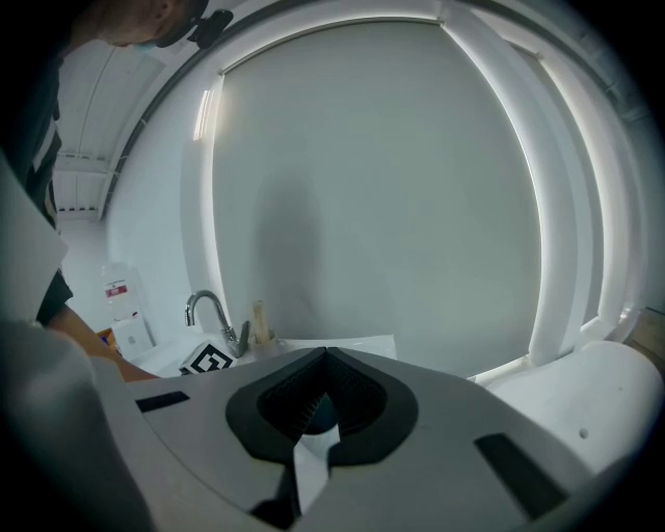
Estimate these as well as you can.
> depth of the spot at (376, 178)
Close to 47.4 cm.
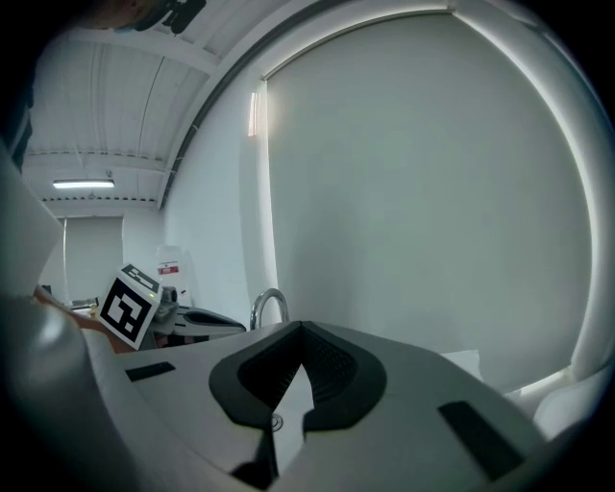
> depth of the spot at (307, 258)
Close to 57.3 cm.
